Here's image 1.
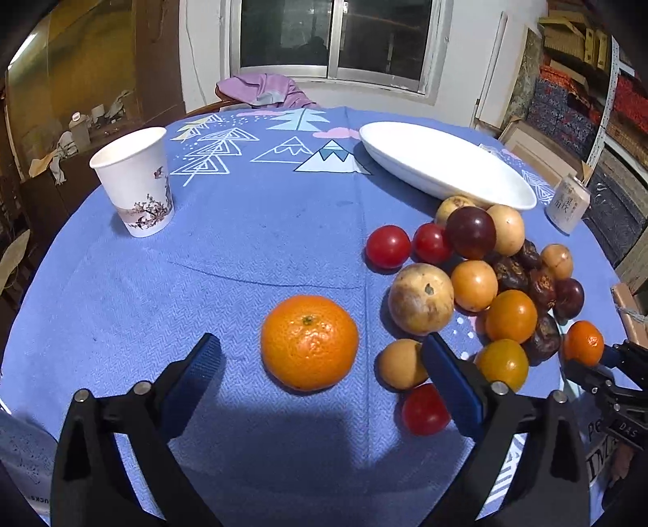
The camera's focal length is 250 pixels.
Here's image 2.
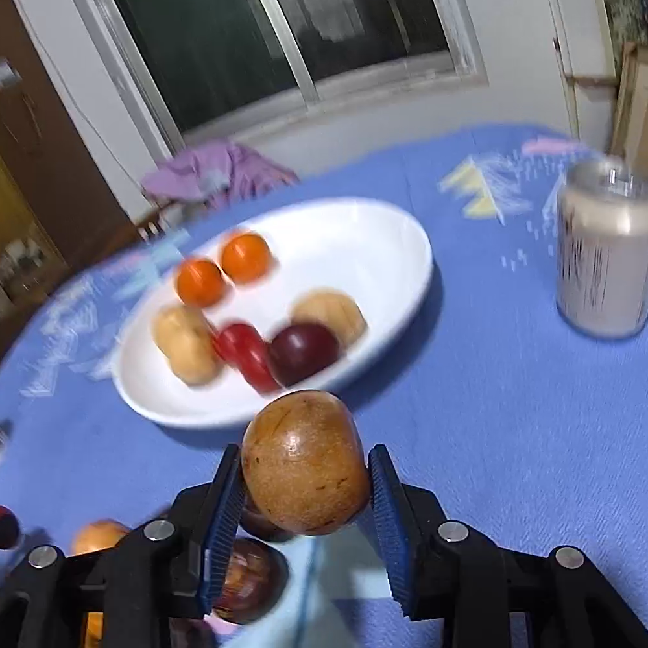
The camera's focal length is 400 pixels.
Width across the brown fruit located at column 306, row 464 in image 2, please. 34 mm
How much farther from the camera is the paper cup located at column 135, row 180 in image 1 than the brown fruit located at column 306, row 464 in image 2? 42 mm
